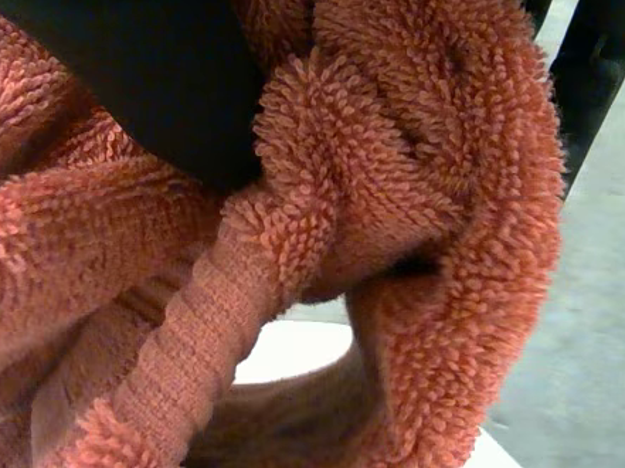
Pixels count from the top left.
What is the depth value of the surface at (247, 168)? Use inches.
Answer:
around 3.6 in
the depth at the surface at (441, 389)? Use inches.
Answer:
around 3.7 in
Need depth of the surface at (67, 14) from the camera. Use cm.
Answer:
around 6.4 cm
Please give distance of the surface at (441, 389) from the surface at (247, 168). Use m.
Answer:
around 0.049 m
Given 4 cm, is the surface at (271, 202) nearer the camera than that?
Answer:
no
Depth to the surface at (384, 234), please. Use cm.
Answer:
around 9.1 cm
